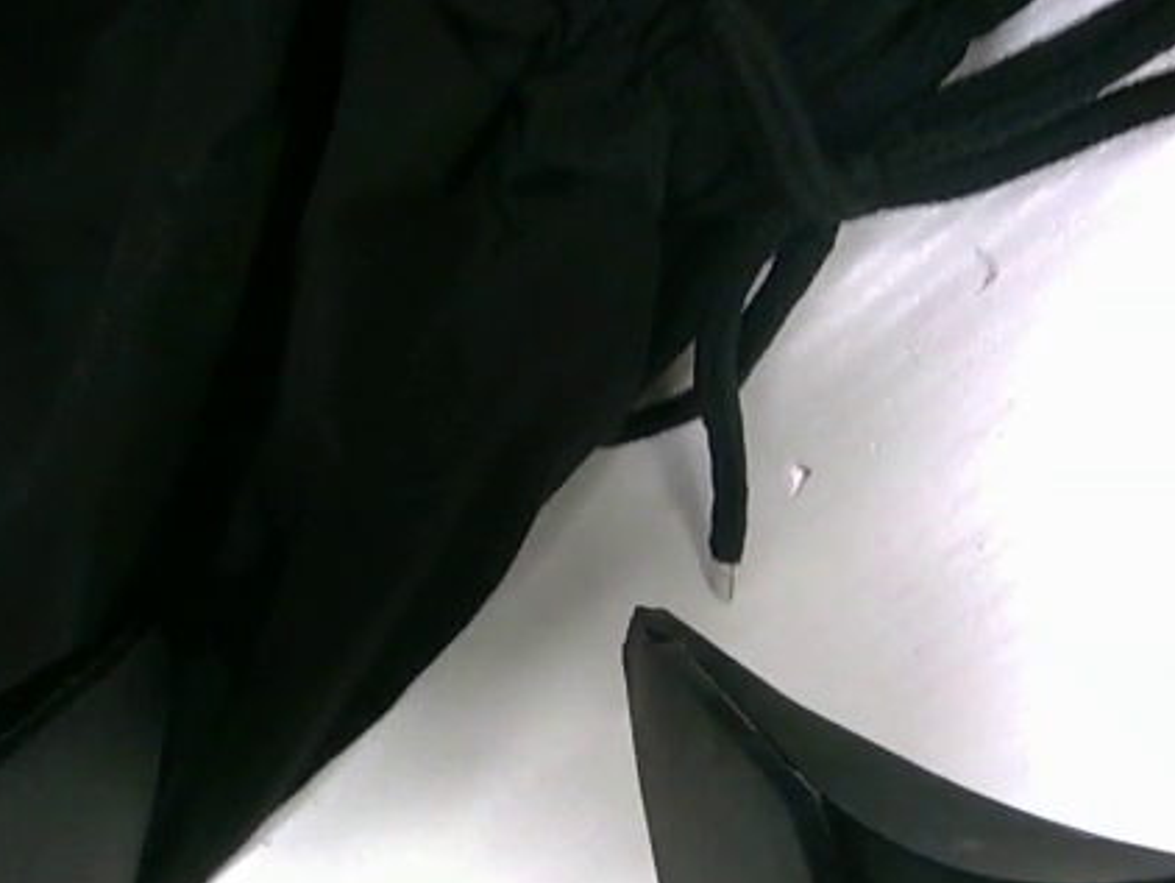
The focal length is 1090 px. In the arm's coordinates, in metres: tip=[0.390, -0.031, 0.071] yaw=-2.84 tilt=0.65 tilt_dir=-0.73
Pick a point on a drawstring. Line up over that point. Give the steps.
Drawstring: pixel (1045, 104)
Going straight down, the gripper lands at: (399, 632)
Gap right in the image ≈ 0.071 m
Gap up in the image ≈ 0.067 m
Image right, in the arm's axes = (cos(yaw), sin(yaw)) = (cos(-2.84), sin(-2.84)) = (-0.955, -0.297)
Image up, in the arm's axes = (-sin(yaw), cos(yaw)) = (0.297, -0.955)
Move = gap right × image right + gap up × image up = 0.071 × (-0.955, -0.297) + 0.067 × (0.297, -0.955) = (-0.048, -0.085) m
Target = tip + move = (0.390, -0.031) + (-0.048, -0.085) = (0.342, -0.116) m
Distance to move = √((-0.048)² + (-0.085)²) = 0.098 m
Lined up before the move (within 0.02 m)? 0.098 ≥ 0.02, so no
